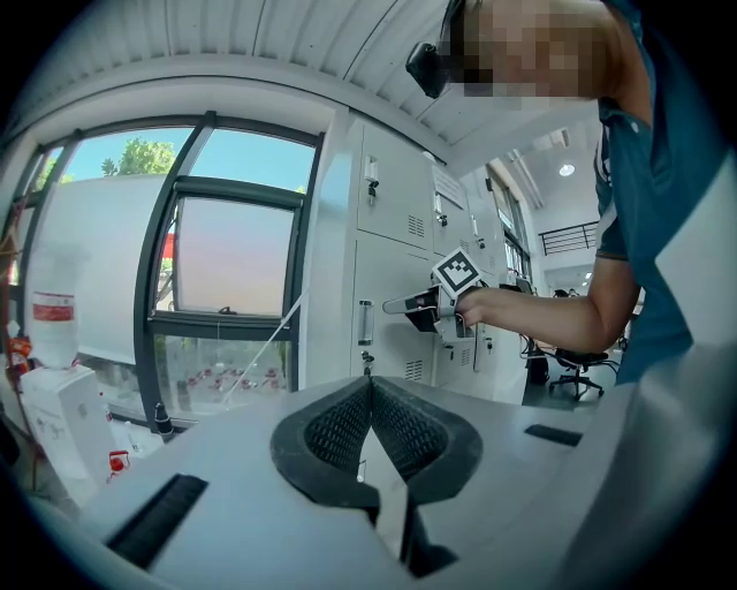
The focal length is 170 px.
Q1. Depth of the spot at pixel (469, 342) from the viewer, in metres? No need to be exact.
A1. 0.66 m.

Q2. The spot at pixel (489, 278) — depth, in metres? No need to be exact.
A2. 0.81 m.

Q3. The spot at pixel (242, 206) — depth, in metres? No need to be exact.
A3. 0.94 m.

